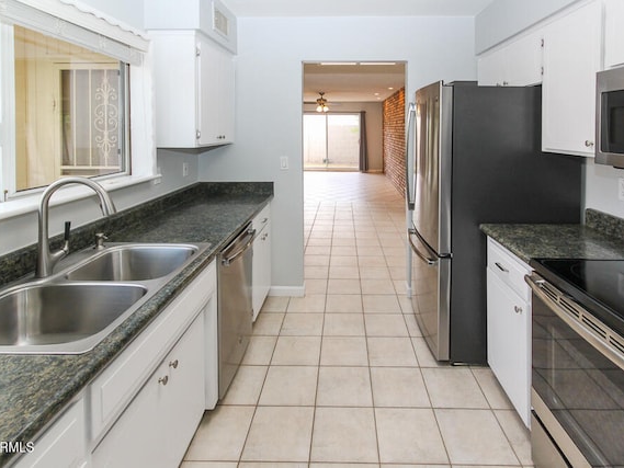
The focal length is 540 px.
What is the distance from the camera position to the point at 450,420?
2.65m

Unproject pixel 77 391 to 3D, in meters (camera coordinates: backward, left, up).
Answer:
(-1.14, 0.50, -0.34)

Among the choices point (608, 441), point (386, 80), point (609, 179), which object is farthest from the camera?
point (386, 80)

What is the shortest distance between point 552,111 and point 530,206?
58cm

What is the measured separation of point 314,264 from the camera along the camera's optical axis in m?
6.00

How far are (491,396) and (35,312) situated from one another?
7.49ft

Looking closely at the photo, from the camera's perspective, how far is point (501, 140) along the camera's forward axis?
10.2 ft

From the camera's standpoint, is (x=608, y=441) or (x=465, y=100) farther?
(x=465, y=100)

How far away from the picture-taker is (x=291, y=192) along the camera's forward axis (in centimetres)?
465

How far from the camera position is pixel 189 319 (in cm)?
213

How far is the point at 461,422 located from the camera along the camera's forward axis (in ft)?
8.62

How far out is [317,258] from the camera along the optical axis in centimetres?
634

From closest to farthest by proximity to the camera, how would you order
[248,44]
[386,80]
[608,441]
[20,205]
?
[608,441] < [20,205] < [248,44] < [386,80]

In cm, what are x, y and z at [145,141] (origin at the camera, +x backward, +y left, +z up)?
(-331, 103, 57)

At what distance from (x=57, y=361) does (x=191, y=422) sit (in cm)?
113

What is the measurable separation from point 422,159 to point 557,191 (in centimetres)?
86

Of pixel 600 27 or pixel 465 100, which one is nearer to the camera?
pixel 600 27

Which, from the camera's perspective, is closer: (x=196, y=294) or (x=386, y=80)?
(x=196, y=294)

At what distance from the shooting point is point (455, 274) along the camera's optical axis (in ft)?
10.6

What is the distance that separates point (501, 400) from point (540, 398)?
80cm

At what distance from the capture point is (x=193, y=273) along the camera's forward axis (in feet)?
6.85

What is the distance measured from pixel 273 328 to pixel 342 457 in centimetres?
171

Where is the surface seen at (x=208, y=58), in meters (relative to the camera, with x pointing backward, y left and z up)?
(-3.64, 0.70, 1.19)
